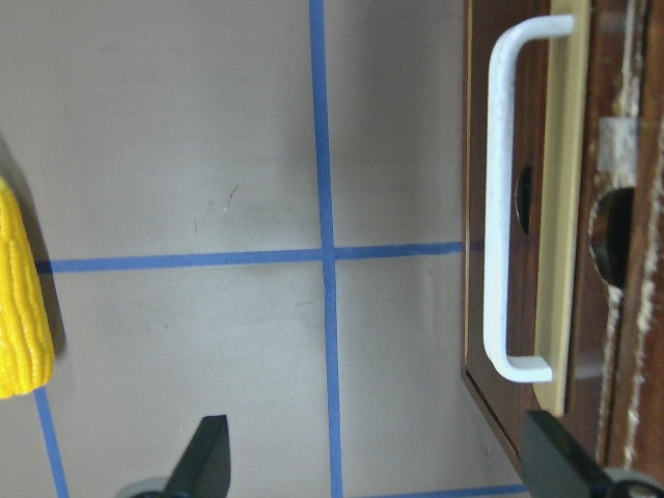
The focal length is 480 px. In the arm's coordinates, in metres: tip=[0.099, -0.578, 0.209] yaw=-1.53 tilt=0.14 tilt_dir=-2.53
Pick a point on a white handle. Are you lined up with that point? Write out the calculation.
White handle: pixel (500, 208)
Where the gripper would land: (329, 257)
Gap right in the picture ≈ 0.070 m
Gap up in the picture ≈ 0.060 m
Picture right, in the arm's axes = (cos(yaw), sin(yaw)) = (cos(-1.53), sin(-1.53)) = (0.041, -0.999)
Picture up, in the arm's axes = (-sin(yaw), cos(yaw)) = (0.999, 0.041)
Move = gap right * picture right + gap up * picture up = 0.070 * (0.041, -0.999) + 0.060 * (0.999, 0.041) = (0.063, -0.067) m
Target = tip + move = (0.099, -0.578) + (0.063, -0.067) = (0.162, -0.645) m
Distance to move = sqrt(0.063^2 + (-0.067)^2) = 0.092 m
Lined up (within 0.02 m)? 0.092 >= 0.02, so no
